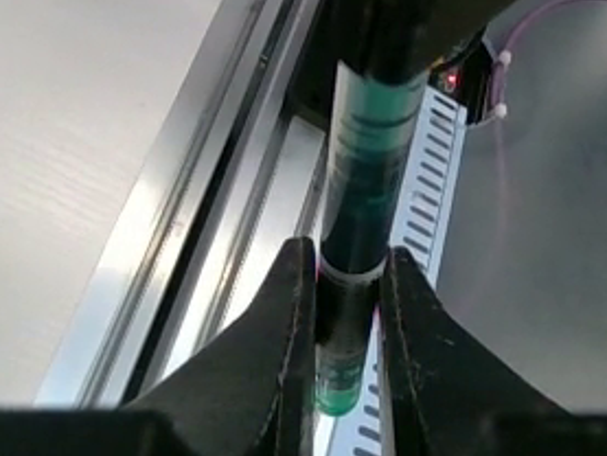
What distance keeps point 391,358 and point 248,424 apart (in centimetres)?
2.5

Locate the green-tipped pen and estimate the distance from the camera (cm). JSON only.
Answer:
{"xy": [369, 145], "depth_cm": 10.6}

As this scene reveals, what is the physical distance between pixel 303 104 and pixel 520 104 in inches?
7.20

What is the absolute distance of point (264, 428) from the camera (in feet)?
0.246

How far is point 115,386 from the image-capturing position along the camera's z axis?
381mm

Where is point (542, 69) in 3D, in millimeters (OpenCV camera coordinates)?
(174, -116, 605)

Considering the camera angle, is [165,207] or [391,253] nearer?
[391,253]

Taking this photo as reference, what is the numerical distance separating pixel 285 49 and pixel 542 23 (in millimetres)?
238

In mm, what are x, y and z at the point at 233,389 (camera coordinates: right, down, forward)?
(-7, 15, 85)

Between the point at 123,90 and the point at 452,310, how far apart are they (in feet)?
0.706

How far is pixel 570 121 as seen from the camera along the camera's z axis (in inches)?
23.63

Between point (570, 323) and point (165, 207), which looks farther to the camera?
point (570, 323)

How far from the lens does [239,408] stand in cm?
8.0

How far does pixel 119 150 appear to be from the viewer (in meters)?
0.420

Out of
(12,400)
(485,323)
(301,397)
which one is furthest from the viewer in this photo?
(485,323)

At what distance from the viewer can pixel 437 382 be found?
86 millimetres

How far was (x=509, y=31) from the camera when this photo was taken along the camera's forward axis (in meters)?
0.603

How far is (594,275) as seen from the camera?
0.552 metres
